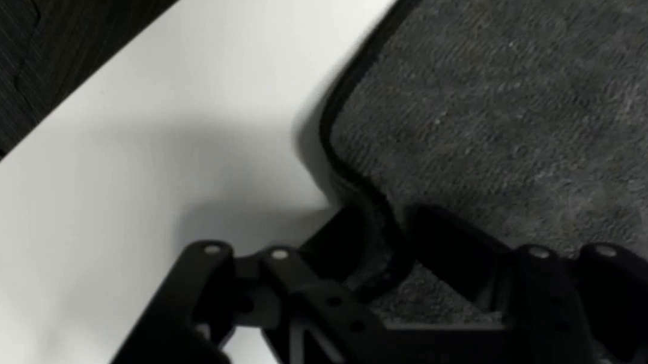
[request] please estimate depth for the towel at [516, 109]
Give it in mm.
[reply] It's 158mm away.
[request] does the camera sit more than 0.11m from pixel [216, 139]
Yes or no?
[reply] yes
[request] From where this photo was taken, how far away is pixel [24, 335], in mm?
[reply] That's 141mm.
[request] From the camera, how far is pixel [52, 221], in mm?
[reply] Approximately 143mm.
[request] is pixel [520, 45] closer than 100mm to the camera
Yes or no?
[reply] no
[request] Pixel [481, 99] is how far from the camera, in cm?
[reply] 15.7cm.
